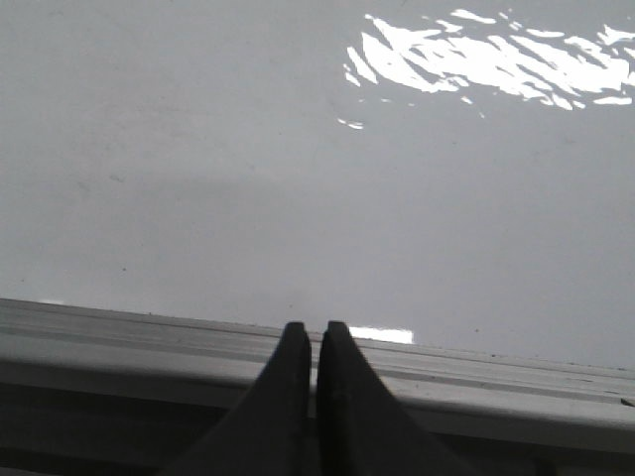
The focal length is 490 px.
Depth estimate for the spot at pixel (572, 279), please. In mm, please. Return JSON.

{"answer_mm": 178}

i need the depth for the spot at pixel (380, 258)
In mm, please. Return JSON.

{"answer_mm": 179}

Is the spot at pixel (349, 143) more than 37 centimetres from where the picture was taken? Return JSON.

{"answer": false}

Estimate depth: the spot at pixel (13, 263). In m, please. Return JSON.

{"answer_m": 0.177}

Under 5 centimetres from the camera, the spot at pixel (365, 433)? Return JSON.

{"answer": false}

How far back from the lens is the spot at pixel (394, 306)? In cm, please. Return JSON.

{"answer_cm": 17.7}

